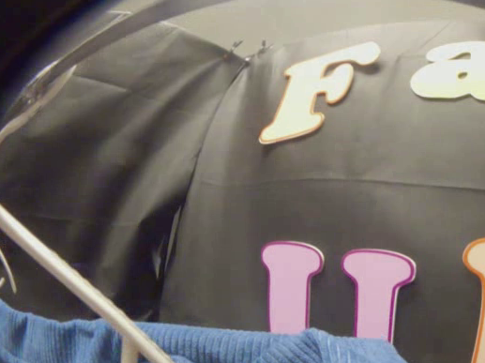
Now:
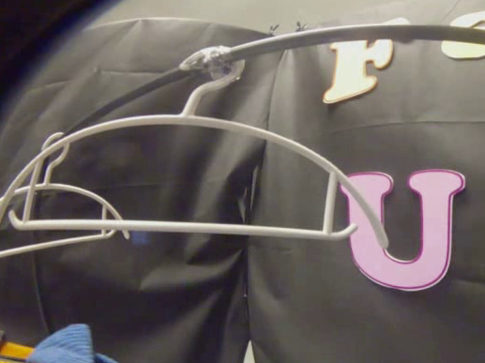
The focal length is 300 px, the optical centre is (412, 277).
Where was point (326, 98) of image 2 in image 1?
[264, 136]
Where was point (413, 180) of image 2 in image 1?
[348, 261]
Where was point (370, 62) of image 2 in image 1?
[321, 94]
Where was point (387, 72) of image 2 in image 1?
[339, 110]
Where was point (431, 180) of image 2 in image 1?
[371, 264]
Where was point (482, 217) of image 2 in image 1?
[435, 317]
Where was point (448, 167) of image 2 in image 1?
[396, 248]
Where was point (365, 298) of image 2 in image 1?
out of view
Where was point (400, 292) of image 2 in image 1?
out of view
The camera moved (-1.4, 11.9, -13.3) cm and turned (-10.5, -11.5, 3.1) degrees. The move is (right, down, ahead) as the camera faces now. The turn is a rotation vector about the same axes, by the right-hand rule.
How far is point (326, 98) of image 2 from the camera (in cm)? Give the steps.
Match in image 1: (264, 136)
Lens distortion: too large to triangulate
Estimated depth ~ 69.4 cm
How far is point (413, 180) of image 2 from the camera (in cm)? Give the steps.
Match in image 1: (348, 261)
Lens distortion: too large to triangulate
Estimated depth ~ 62.8 cm
